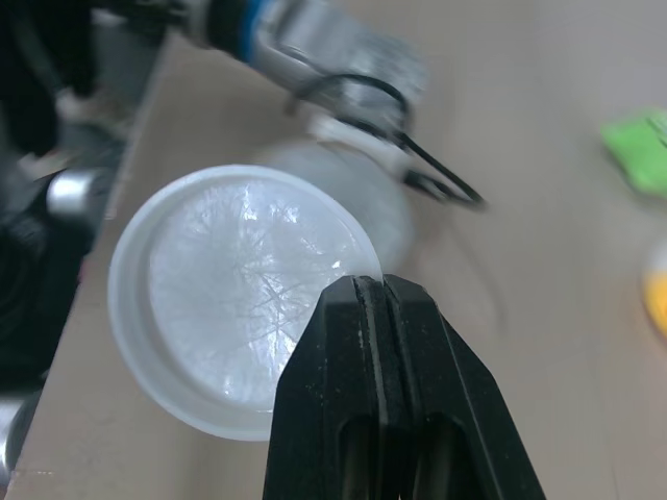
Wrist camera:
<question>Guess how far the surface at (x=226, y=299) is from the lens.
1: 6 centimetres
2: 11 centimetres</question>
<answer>2</answer>
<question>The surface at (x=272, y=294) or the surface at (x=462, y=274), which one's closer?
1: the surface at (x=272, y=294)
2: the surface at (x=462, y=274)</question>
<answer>1</answer>
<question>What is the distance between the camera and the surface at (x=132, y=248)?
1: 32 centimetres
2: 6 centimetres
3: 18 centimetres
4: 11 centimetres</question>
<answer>4</answer>
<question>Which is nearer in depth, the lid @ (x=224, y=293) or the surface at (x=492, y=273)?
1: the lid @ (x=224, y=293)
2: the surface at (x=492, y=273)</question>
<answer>1</answer>
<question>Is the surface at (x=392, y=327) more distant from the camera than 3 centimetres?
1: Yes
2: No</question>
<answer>1</answer>
